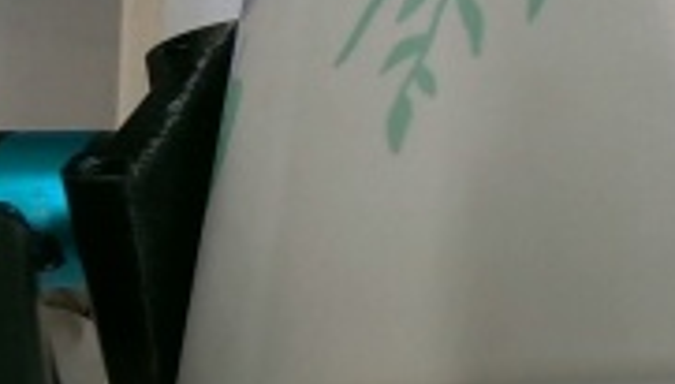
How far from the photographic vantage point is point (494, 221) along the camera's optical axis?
0.063 m

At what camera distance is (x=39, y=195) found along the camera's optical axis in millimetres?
76

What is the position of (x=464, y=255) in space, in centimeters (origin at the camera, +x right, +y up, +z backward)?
(1.0, -0.5, -6.3)

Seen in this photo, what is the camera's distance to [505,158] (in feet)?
0.213

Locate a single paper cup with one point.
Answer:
(531, 46)

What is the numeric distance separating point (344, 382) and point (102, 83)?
36.8cm

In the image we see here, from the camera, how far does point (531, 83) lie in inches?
2.66

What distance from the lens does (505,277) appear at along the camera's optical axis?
0.061 m

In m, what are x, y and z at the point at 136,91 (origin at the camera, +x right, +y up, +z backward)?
(-0.056, 0.029, -0.236)

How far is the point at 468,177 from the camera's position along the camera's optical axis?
0.065 m

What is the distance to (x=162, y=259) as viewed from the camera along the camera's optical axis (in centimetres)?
8.2

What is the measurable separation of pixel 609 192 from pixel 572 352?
0.043 feet

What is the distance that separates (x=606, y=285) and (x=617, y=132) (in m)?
0.013

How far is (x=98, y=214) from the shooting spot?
74mm

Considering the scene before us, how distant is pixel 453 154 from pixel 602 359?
20 millimetres
